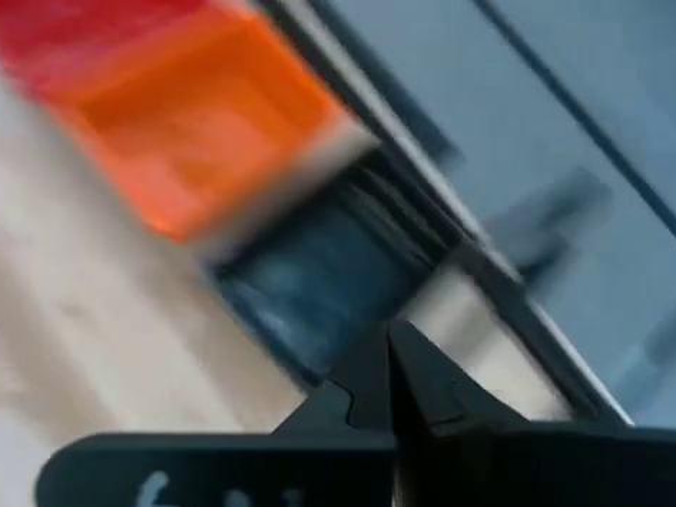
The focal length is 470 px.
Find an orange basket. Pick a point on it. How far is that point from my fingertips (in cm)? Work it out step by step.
Where the fingertips would meet: at (376, 340), depth: about 10.9 cm
Orange basket: at (196, 121), depth: about 34.0 cm
Forward = object depth - fingertip depth = 34.0 - 10.9 = 23.1 cm
Right of the fingertips: about -10.9 cm
Down from the fingertips: about -12.1 cm
Total distance = sqrt(forward^2 + right^2 + down^2) = sqrt(23.1^2 + (-10.9)^2 + (-12.1)^2) = 28.3 cm
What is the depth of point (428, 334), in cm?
42.1
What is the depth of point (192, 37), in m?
0.324
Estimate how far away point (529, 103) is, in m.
1.725
